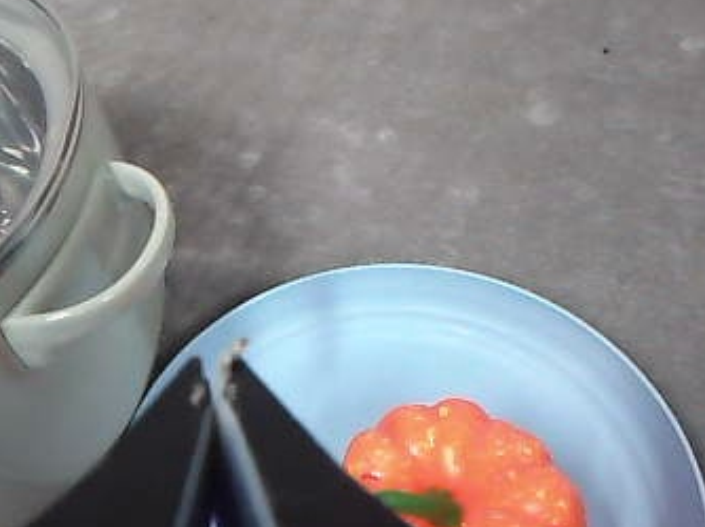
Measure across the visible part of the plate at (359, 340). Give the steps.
Actual span ≈ 17.6 cm
Edges: (232, 312), (704, 484)
Span in the image = √((704 - 232)² + (484 - 312)²) = 502 px
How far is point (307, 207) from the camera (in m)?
0.454
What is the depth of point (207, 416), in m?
0.109
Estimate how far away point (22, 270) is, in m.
0.287
